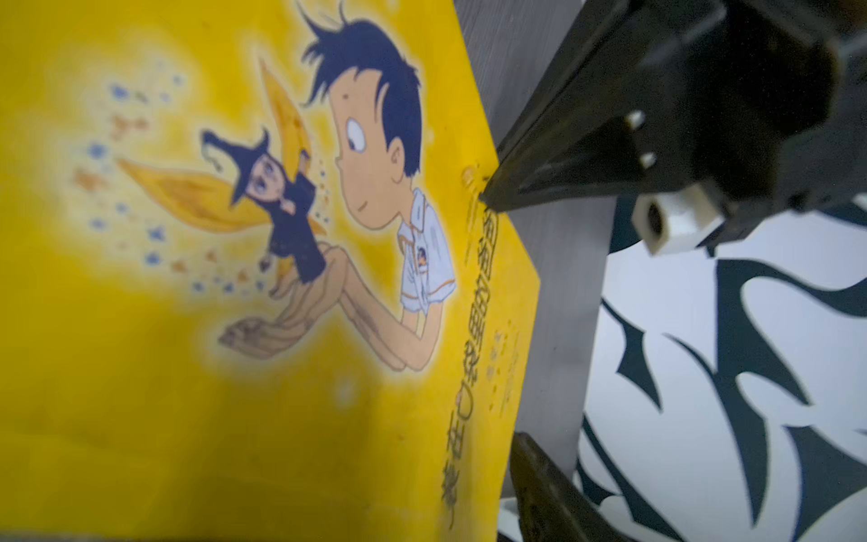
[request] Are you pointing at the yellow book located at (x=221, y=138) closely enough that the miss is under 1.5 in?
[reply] Nope
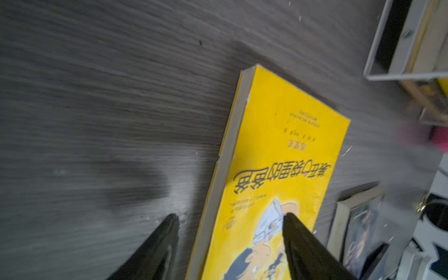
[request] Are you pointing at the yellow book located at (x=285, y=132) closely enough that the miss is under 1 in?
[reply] Nope
